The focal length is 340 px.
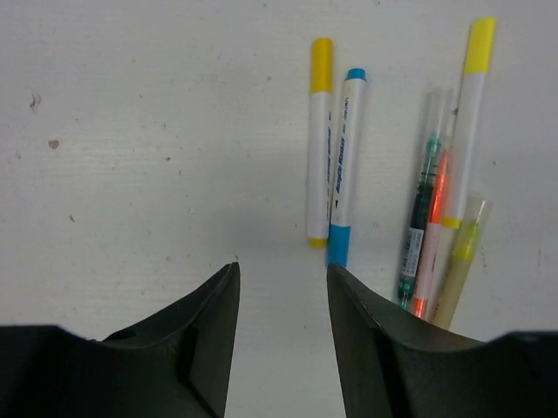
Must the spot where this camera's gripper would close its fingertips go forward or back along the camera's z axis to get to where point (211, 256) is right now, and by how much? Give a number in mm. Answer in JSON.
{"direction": "forward", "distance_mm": 68}

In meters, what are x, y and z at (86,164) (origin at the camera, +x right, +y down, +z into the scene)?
(-0.123, -0.031, 0.210)

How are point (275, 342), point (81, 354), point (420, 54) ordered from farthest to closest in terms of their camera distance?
point (275, 342) > point (420, 54) > point (81, 354)

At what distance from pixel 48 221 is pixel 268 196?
141 millimetres

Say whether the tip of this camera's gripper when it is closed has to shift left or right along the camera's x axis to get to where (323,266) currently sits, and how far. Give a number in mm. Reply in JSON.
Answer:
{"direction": "right", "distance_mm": 25}

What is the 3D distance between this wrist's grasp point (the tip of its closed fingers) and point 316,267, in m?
0.074

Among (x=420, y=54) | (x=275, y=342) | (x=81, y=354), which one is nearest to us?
(x=81, y=354)

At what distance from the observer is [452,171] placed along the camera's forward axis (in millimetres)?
204

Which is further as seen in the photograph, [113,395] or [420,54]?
[420,54]

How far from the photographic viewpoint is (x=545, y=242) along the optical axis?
21.7cm

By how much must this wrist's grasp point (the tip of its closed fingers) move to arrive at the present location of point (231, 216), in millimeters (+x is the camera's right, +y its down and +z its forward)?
(-33, -17, 65)

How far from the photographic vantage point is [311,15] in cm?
20.0

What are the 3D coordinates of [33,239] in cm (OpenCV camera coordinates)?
(-16.1, 1.6, 21.6)

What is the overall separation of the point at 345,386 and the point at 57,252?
0.659 ft

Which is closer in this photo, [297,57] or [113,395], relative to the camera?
[113,395]

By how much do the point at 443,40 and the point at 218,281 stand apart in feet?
0.630

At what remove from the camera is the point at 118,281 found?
219 millimetres

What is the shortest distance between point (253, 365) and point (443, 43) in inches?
9.20

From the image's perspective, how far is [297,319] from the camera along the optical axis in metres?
0.223

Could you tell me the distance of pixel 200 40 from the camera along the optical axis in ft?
0.661

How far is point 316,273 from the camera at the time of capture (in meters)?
0.219

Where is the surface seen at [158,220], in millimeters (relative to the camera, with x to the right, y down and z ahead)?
(-80, 4, 215)

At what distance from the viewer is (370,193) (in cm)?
21.3

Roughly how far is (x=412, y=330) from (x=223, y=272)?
0.241ft

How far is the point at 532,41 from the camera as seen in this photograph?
202mm

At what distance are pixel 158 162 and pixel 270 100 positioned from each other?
7.8cm
